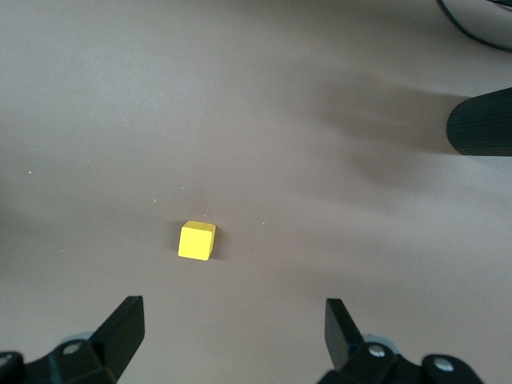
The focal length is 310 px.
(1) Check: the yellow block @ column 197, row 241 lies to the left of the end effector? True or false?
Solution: true
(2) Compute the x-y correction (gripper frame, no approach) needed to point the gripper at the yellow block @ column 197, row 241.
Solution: left by 8.3 centimeters, down by 5.5 centimeters
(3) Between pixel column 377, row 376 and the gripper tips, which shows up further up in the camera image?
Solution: the gripper tips
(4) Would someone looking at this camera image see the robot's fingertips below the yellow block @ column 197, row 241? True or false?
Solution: true
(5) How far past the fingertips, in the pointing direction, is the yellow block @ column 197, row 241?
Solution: 32.8 centimeters
